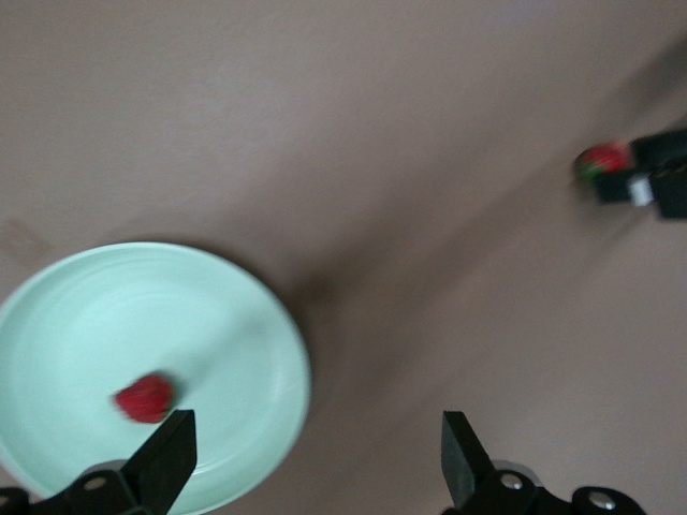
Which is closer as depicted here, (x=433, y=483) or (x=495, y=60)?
(x=495, y=60)

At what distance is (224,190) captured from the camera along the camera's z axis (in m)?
0.270

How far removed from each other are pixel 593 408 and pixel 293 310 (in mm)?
270

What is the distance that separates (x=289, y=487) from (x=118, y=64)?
0.316 m

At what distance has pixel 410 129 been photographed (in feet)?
0.918

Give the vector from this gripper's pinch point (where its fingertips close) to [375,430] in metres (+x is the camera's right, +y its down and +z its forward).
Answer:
(0.032, 0.069, 0.158)

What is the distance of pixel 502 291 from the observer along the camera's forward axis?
0.316 meters

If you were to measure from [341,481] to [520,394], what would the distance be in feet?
0.524

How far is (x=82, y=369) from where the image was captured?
0.888 ft

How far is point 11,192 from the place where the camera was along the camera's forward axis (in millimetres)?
249

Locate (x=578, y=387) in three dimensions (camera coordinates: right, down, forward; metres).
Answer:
(0.193, 0.105, 0.345)

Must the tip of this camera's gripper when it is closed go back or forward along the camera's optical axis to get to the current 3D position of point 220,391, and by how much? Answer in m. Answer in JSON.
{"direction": "forward", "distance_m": 0.121}

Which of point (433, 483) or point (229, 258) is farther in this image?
point (433, 483)

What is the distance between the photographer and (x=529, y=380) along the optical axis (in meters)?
0.335

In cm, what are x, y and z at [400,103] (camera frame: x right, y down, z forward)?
(3.6, -10.5, 27.5)

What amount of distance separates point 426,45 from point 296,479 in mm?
327

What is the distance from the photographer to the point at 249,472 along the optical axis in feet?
0.931

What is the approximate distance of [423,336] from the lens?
31.5cm

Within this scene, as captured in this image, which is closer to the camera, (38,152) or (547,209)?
(38,152)

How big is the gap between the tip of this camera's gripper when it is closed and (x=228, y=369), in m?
0.140

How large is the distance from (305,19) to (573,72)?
0.188 m

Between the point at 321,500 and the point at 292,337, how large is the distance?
0.500 ft

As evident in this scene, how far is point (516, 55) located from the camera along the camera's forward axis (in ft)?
0.919

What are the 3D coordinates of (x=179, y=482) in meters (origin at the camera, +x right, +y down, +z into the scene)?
(-0.055, 0.072, 0.135)

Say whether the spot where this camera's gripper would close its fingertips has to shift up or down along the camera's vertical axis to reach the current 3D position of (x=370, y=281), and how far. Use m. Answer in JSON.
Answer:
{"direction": "up", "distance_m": 0.048}
